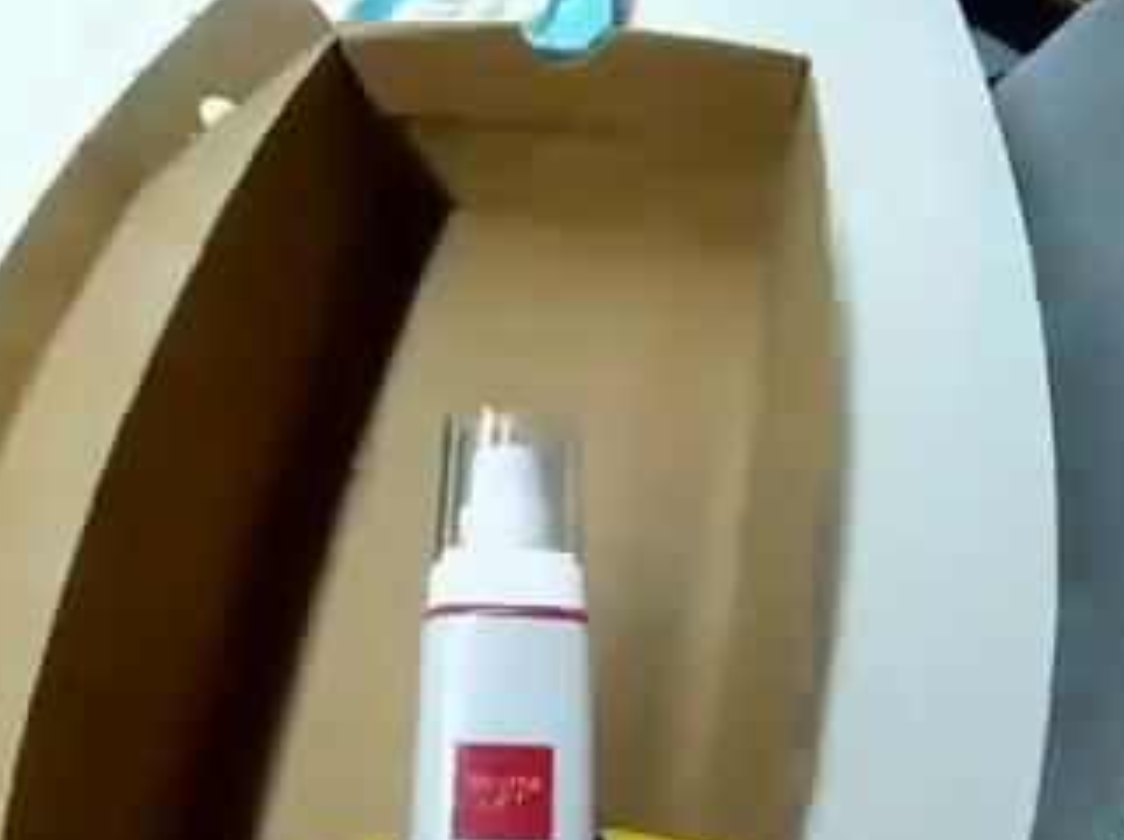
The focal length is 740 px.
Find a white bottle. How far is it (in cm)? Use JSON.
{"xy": [502, 733], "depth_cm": 11.1}
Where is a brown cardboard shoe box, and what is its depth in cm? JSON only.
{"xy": [120, 673], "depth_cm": 16.5}
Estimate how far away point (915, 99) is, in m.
0.291
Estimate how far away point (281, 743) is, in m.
0.214
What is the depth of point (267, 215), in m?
0.194
